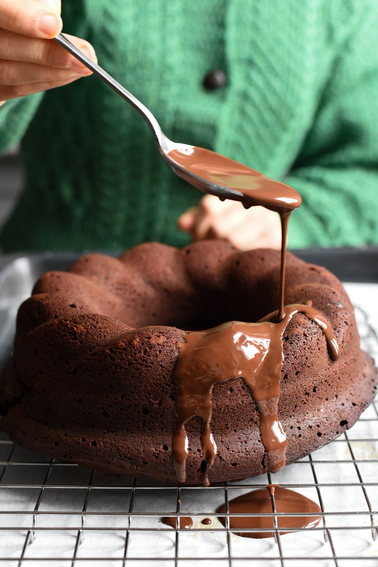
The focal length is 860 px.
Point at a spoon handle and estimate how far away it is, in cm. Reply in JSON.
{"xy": [112, 85], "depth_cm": 46.9}
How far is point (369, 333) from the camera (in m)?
0.622
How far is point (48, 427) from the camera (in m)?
0.493
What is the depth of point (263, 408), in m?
0.473
